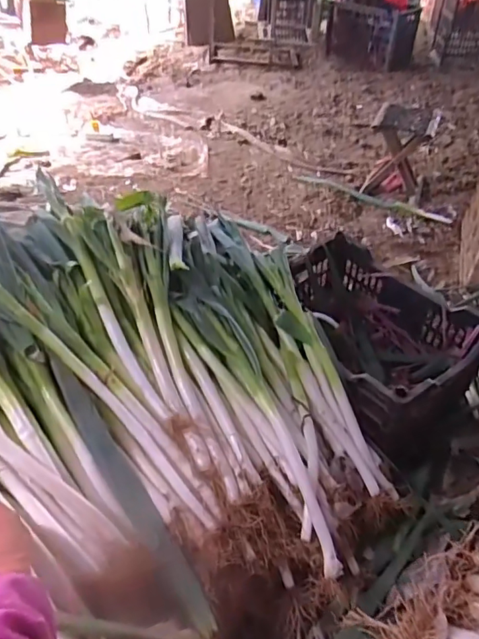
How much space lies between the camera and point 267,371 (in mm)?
901

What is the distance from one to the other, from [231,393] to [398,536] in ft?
1.322

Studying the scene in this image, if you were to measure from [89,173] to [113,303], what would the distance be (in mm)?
1364

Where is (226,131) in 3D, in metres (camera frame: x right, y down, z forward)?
(-0.052, -0.866, 2.420)

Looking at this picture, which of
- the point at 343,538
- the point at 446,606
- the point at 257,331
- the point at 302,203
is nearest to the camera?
the point at 446,606

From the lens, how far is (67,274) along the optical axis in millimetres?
896

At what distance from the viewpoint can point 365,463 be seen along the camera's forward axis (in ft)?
2.695

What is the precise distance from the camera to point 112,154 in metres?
2.210

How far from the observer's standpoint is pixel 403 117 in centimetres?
187.7

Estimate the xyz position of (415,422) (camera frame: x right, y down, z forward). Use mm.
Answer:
(351, 206, 899)

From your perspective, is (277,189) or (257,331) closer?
(257,331)

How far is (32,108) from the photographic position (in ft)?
8.030

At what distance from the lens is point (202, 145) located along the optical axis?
7.560 ft

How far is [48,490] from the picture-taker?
61.5cm

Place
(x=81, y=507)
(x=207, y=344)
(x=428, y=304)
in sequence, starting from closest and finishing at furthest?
1. (x=81, y=507)
2. (x=207, y=344)
3. (x=428, y=304)

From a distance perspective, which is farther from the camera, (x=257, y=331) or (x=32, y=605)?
(x=257, y=331)

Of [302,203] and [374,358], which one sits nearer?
[374,358]

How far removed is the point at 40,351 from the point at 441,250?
4.507 feet

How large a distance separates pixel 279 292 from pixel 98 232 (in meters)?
0.376

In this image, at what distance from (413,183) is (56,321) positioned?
167.2cm

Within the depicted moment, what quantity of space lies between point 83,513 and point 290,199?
155.5 centimetres

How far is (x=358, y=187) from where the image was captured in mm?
2057

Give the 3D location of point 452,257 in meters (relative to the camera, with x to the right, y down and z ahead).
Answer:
(0.732, -0.202, 1.631)
